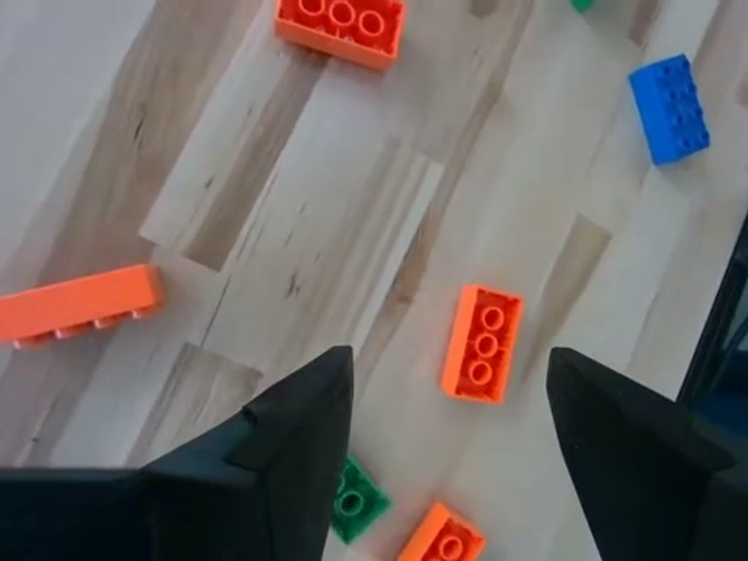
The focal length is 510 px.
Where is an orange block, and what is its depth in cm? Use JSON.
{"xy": [480, 343], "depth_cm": 30.1}
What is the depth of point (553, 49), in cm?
32.2
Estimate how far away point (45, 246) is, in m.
0.24
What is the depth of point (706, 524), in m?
0.06
